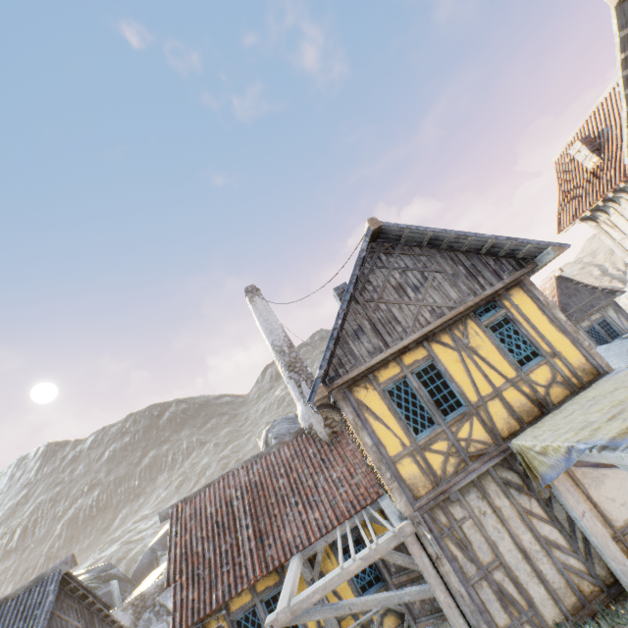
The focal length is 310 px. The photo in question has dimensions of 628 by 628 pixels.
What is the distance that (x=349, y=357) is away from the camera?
7402 mm

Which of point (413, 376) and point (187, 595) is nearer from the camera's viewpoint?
point (413, 376)

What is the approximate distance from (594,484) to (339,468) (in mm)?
6364

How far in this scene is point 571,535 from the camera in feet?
20.5

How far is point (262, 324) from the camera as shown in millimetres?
13297

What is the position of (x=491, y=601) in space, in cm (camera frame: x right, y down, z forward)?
(336, 546, 595)

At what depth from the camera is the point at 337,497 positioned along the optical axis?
942 centimetres

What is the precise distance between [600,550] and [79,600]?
15.0 m

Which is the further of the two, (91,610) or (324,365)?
(91,610)

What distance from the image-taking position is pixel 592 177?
1167 centimetres

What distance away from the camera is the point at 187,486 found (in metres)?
67.3

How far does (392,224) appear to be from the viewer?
783 centimetres

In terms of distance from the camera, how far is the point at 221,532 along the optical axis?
991 centimetres

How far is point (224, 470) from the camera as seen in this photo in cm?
6556

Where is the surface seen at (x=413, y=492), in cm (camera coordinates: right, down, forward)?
(210, 375, 661)

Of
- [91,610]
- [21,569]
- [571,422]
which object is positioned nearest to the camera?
[571,422]

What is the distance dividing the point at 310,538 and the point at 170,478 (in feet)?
282

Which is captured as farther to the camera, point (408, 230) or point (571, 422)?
point (408, 230)

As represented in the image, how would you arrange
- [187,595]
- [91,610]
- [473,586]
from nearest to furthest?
[473,586] < [187,595] < [91,610]

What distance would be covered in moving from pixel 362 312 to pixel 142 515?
76671mm

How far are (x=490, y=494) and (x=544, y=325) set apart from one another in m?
4.17

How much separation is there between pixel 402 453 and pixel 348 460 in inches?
154

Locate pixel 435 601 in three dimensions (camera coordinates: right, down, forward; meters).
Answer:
(3.03, 7.19, 7.84)
